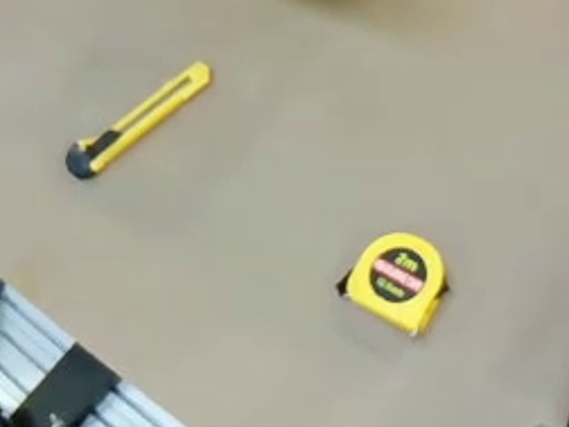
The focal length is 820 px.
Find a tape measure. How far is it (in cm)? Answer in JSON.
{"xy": [396, 281], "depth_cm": 53.4}
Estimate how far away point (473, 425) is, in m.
0.505
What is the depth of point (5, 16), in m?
0.794
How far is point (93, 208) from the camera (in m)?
0.666
